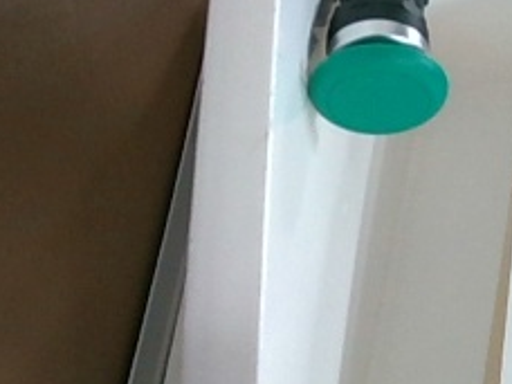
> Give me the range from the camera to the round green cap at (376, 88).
Close to 23.5 cm.
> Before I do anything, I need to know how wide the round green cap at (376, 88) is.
Maybe 3.7 cm.
